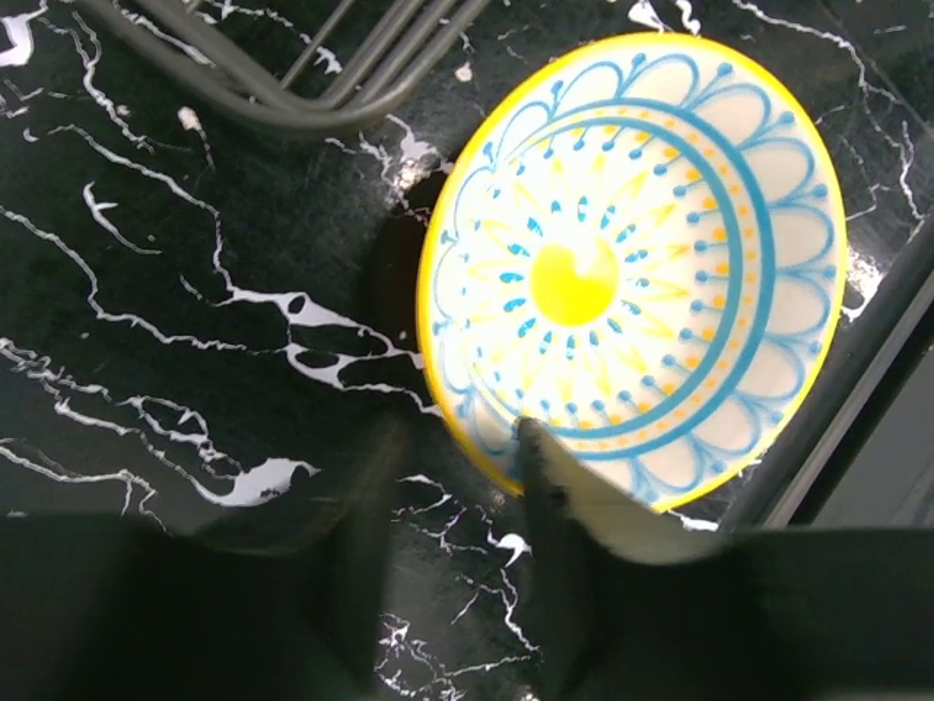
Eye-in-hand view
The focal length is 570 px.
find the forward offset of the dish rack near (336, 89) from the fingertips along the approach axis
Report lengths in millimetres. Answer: 102 millimetres
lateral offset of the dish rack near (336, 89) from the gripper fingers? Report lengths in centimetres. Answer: Left by 4 centimetres
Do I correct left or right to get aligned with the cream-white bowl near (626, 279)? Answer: Right
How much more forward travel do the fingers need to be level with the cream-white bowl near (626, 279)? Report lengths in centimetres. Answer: 6 centimetres
